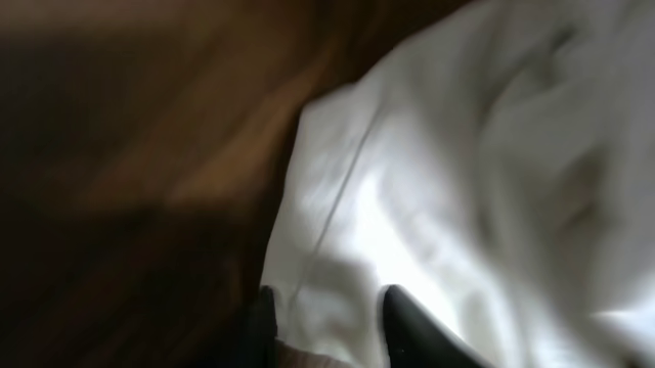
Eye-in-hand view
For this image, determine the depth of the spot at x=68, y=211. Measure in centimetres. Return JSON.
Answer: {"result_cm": 11.4}
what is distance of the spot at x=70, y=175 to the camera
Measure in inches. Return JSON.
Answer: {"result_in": 4.6}
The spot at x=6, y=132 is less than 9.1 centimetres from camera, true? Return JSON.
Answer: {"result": false}
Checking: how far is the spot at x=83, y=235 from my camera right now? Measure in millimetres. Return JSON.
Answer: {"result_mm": 113}
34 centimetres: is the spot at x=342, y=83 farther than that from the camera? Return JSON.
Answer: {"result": false}
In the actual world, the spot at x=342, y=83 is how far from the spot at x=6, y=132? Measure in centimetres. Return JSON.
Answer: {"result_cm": 12.9}
